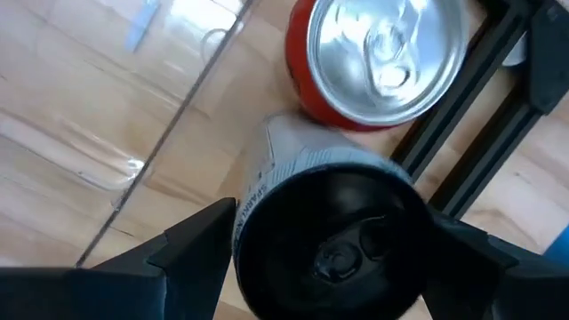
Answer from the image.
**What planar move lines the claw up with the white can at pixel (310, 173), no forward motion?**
Shift it 0.4 cm to the left and 2.5 cm up.

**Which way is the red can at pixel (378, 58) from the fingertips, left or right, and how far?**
About 1.8 cm to the right.

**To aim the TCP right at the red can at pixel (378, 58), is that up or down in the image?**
It's up.

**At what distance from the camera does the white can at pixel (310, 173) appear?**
That's 7.9 cm.

